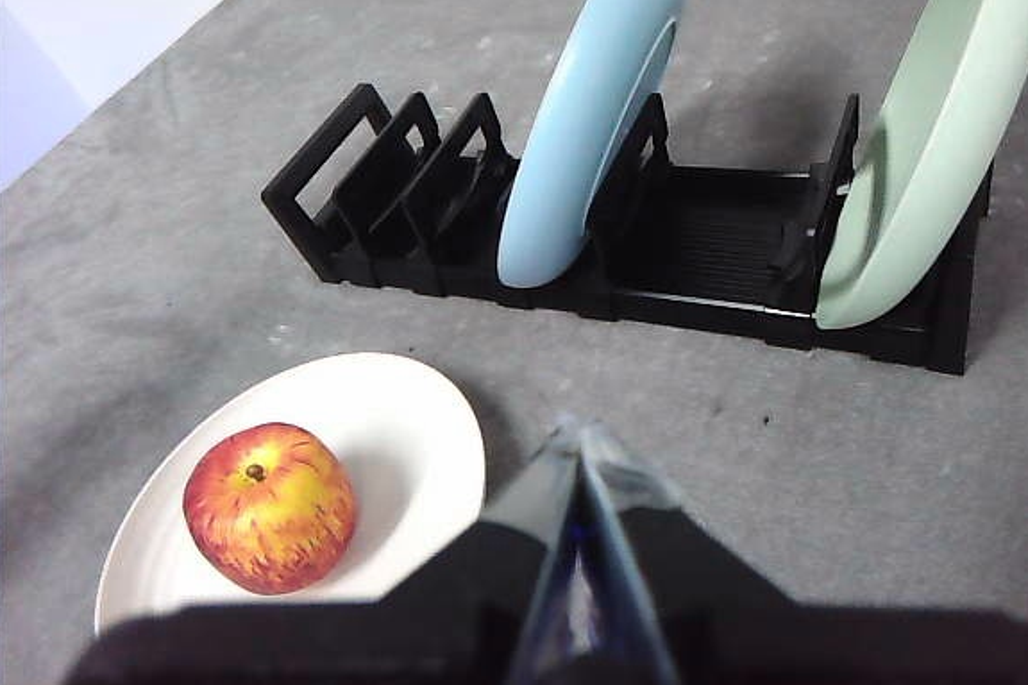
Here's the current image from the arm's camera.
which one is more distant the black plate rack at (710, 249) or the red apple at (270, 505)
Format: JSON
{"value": "black plate rack"}
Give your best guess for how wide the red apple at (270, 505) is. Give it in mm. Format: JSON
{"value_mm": 79}
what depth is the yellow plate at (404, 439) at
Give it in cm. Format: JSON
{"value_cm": 42.6}
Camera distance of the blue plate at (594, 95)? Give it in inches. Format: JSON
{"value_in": 13.0}
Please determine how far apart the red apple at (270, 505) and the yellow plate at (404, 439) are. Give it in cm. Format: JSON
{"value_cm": 9.0}
